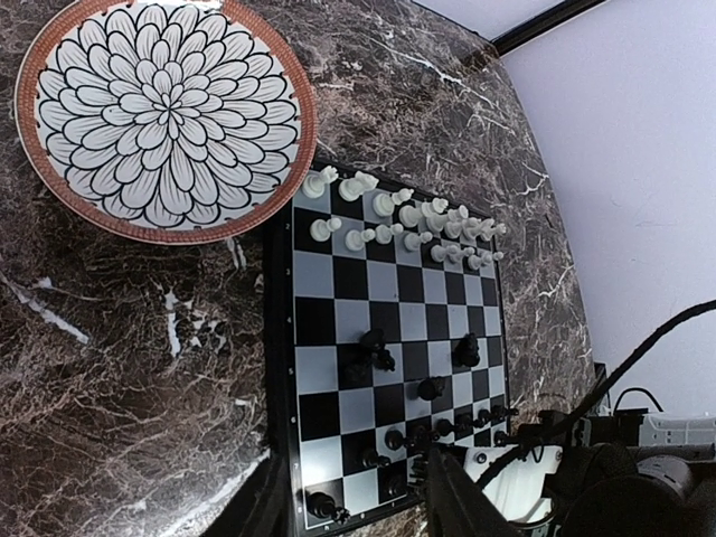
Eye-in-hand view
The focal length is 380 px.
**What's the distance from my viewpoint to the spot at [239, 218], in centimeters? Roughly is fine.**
Approx. 22 centimeters

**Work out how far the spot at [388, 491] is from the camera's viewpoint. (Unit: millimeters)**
Approx. 261 millimeters

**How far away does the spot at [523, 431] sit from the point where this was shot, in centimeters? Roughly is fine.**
Approx. 23 centimeters

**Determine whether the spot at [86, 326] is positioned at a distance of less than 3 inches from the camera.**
No

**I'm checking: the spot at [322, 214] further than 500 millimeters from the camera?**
No

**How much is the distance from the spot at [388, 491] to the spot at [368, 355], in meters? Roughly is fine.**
Approx. 0.11 meters

